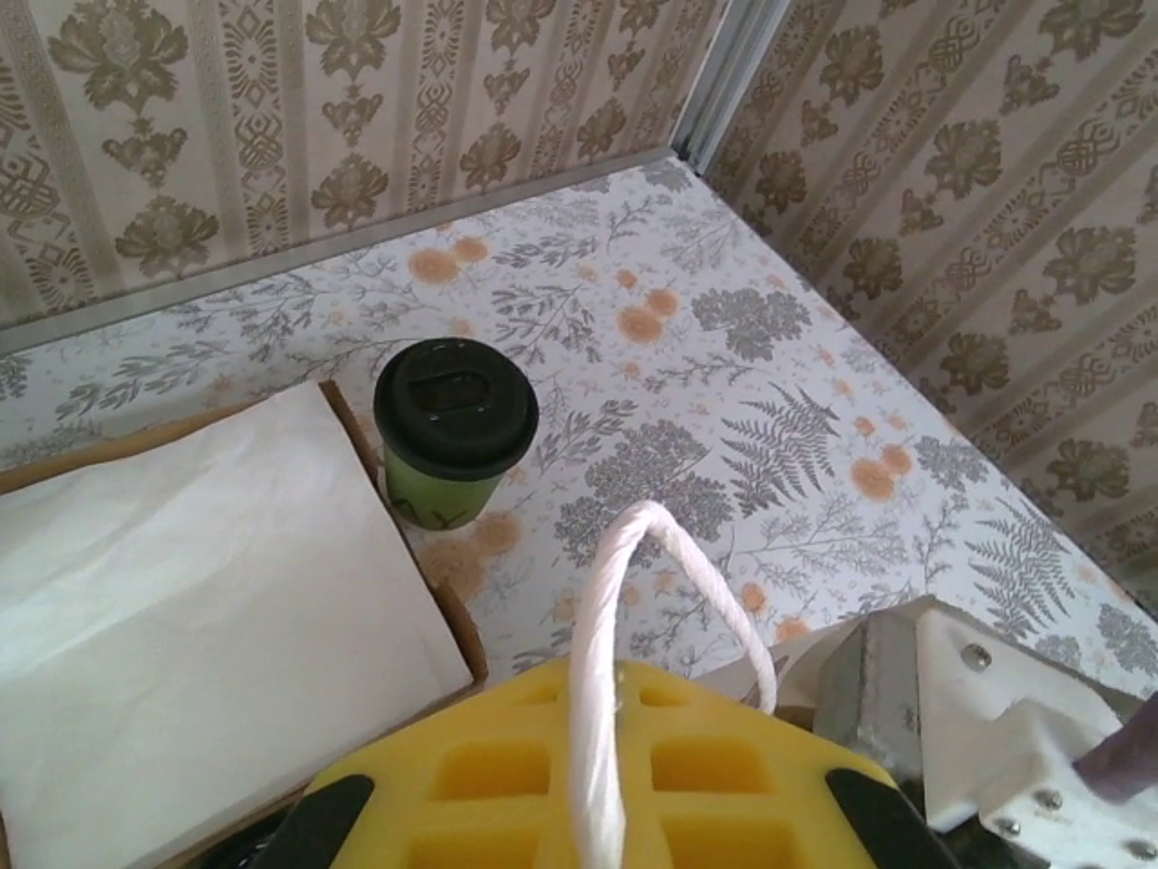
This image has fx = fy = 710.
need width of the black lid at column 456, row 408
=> Measured across, the black lid at column 456, row 408 comes to 88 mm.
